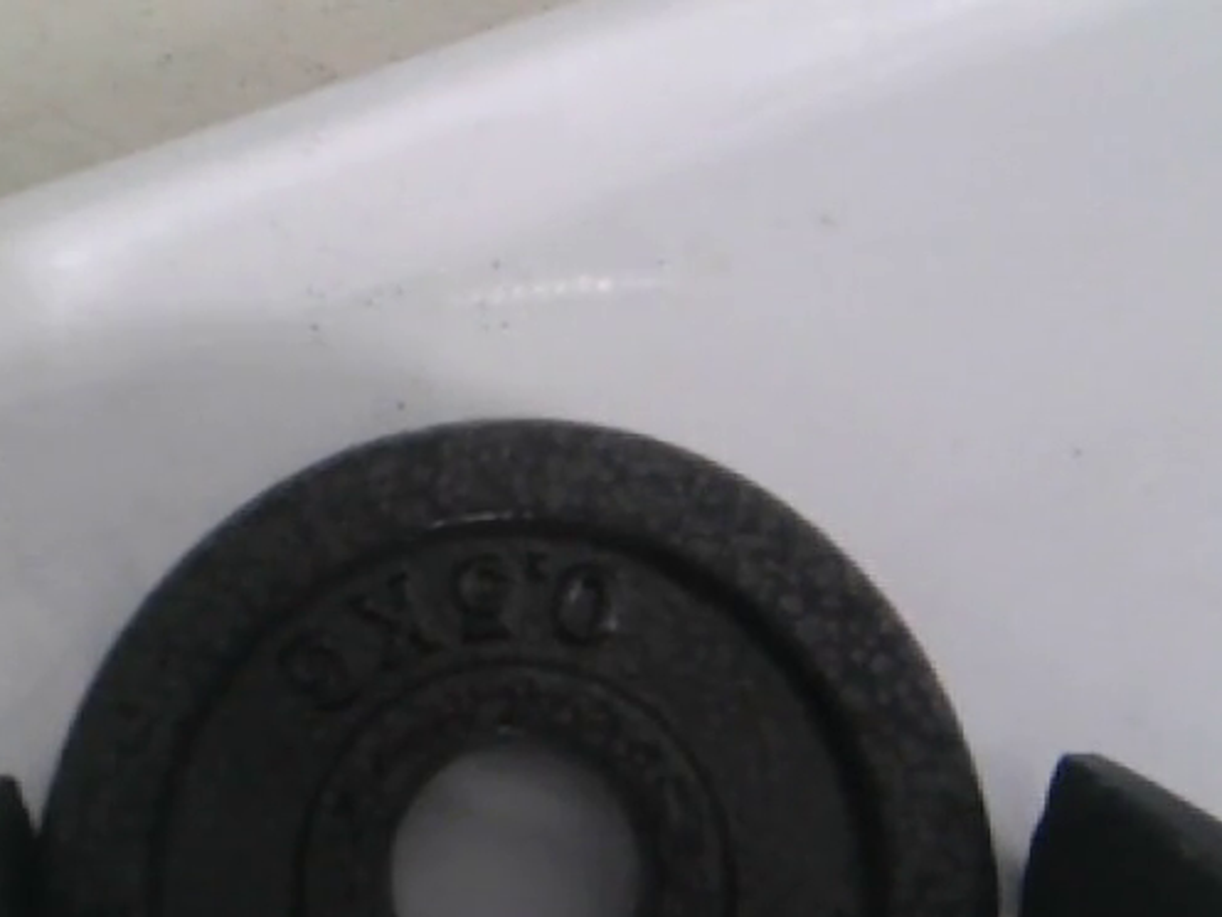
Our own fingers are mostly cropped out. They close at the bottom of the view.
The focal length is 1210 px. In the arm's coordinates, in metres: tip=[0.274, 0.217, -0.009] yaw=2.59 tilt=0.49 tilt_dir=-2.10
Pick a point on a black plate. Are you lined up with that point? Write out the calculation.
Black plate: pixel (516, 864)
Going straight down, the gripper lands at: (548, 880)
Offset right in the picture ≈ -0.003 m
Offset up in the picture ≈ 0.002 m
Picture right, in the arm's axes = (cos(yaw), sin(yaw)) = (cos(2.59), sin(2.59)) = (-0.852, 0.524)
Picture up, in the arm's axes = (-sin(yaw), cos(yaw)) = (-0.524, -0.852)
Move = offset right × picture right + offset up × picture up = -0.003 × (-0.852, 0.524) + 0.002 × (-0.524, -0.852) = (0.002, -0.003) m
Goal = tip + move = (0.274, 0.217) + (0.002, -0.003) = (0.276, 0.214) m
Distance to move = √(0.002² + (-0.003)²) = 0.004 m
Lined up (within 0.02 m)? 0.004 < 0.02, so yes
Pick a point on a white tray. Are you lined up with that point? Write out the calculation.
White tray: pixel (858, 324)
Going straight down, the gripper lands at: (548, 880)
Offset right in the picture ≈ 0.032 m
Offset up in the picture ≈ 0.059 m
Picture right, in the arm's axes = (cos(yaw), sin(yaw)) = (cos(2.59), sin(2.59)) = (-0.852, 0.524)
Picture up, in the arm's axes = (-sin(yaw), cos(yaw)) = (-0.524, -0.852)
Move = offset right × picture right + offset up × picture up = 0.032 × (-0.852, 0.524) + 0.059 × (-0.524, -0.852) = (-0.058, -0.033) m
Goal = tip + move = (0.274, 0.217) + (-0.058, -0.033) = (0.216, 0.184) m
Distance to move = √((-0.058)² + (-0.033)²) = 0.067 m
Lined up (within 0.02 m)? 0.067 ≥ 0.02, so no
